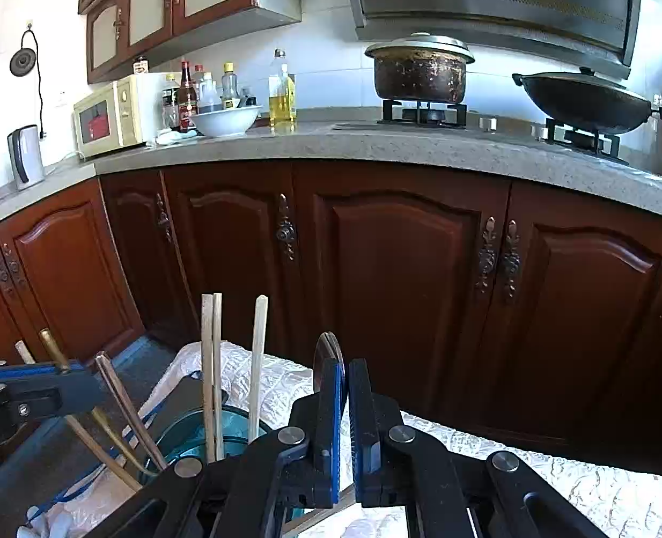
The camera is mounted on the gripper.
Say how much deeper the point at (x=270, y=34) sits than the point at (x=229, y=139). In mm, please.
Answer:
377
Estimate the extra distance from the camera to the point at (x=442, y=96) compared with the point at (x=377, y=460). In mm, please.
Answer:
537
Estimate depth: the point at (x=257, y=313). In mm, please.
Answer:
180
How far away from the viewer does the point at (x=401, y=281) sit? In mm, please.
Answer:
628
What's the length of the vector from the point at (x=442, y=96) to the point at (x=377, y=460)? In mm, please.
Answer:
716
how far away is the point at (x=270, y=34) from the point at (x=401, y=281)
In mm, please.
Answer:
1053
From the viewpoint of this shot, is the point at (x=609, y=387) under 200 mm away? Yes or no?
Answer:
No
